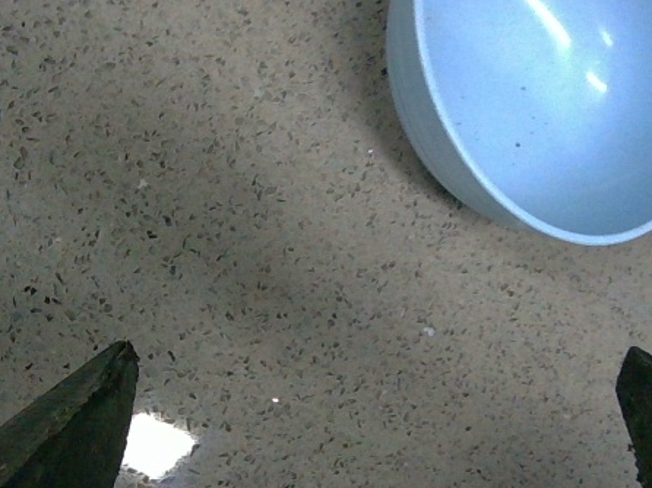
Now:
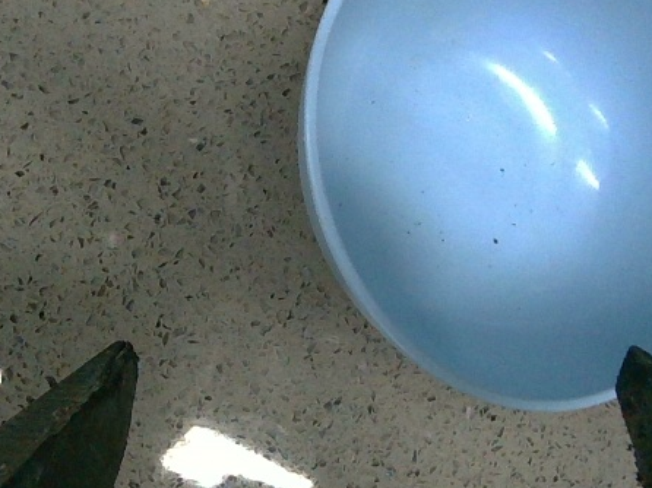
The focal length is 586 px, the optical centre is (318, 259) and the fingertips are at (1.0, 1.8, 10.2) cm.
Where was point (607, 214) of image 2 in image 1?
[609, 118]
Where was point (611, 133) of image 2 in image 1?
[614, 51]
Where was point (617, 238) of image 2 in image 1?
[617, 137]
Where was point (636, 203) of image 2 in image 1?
[633, 108]
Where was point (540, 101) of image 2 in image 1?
[559, 26]
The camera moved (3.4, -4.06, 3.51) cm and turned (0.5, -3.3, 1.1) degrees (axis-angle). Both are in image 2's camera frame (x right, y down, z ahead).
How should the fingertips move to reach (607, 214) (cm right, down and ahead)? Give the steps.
In image 1: (609, 118)
Lens distortion: small
Without the rotation = (609, 118) rotated by (-0.5, 3.3, -1.1) degrees = (649, 113)
Disparity in y = 113 - 214 = -101 px
Pixels from centre = 113 - 259 = -146 px
Depth = (focal length * move down - pixels from centre * move ahead) / disparity = (586 * (-4.06) - (-146) * 3.51) / (-101) = (-2379.16 - (-512.46)) / (-101) = -1866.7 / (-101) = 18.5 cm
Right of the camera = (x - centre x) * depth / focal length = (607 - 318) * 18.5 / 586 = 9.1 cm
Down from the camera = (y - centre y) * depth / focal length = (214 - 259) * 18.5 / 586 = -1.4 cm
From the fingertips = (right, down, depth) - fingertips = (9.1, -1.4, 18.5) - (1.0, 1.8, 10.2) = (8.1, -3.2, 8.3) cm
Would the fingertips close on that exact spot? no
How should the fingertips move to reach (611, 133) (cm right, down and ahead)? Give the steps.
In image 1: (614, 51)
Lens distortion: small
Without the rotation = (614, 51) rotated by (-0.5, 3.3, -1.1) degrees = (652, 44)
Disparity in y = 44 - 133 = -89 px
Pixels from centre = 44 - 259 = -215 px
Depth = (focal length * move down - pixels from centre * move ahead) / disparity = (586 * (-4.06) - (-215) * 3.51) / (-89) = (-2379.16 - (-754.65)) / (-89) = -1624.51 / (-89) = 18.3 cm
Right of the camera = (x - centre x) * depth / focal length = (611 - 318) * 18.3 / 586 = 9.2 cm
Down from the camera = (y - centre y) * depth / focal length = (133 - 259) * 18.3 / 586 = -3.9 cm
From the fingertips = (right, down, depth) - fingertips = (9.2, -3.9, 18.3) - (1.0, 1.8, 10.2) = (8.2, -5.7, 8.1) cm
Would the fingertips close on that exact spot? no
